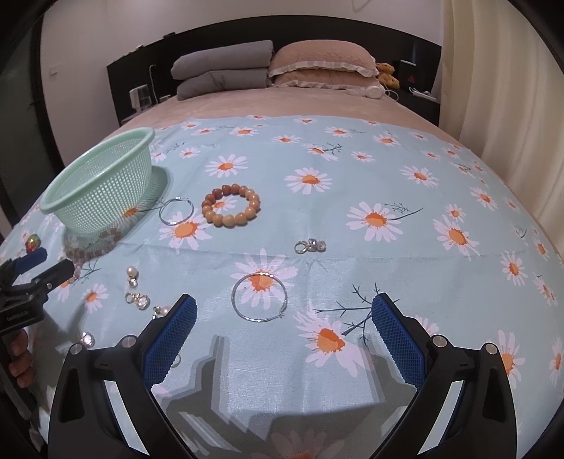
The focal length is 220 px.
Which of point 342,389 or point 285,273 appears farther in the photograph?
point 285,273

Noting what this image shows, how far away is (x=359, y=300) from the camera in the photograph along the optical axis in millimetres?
157

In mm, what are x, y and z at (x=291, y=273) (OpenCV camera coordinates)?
(8, 32, 178)

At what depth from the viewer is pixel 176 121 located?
23.44 inches

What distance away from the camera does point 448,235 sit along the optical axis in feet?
0.630

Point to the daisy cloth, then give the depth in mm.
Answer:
[388,177], 278 mm

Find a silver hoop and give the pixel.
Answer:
(176, 211)

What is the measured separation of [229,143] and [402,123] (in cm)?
52.3

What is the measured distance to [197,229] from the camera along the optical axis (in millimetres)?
216

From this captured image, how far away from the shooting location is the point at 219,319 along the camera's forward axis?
149mm

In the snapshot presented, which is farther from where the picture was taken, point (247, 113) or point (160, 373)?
point (247, 113)

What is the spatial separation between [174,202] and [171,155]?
0.533 ft

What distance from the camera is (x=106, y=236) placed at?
20.9 cm

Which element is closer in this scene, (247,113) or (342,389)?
(342,389)

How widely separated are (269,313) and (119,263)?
169mm

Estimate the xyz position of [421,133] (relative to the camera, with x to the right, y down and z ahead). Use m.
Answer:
(0.394, -0.283, 0.468)

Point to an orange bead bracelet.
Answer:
[231, 207]

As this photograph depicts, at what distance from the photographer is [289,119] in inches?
18.95

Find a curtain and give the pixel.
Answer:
[511,88]

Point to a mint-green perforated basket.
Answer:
(102, 184)

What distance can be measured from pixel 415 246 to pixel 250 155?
0.889 feet

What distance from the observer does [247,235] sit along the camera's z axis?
0.208 metres
